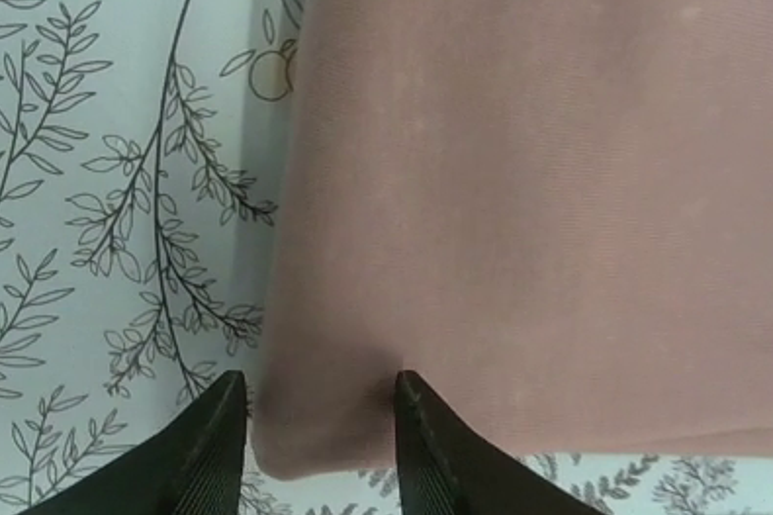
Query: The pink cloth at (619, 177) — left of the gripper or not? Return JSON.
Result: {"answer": false}
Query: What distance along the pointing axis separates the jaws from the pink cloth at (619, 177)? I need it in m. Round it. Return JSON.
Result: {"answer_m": 0.04}
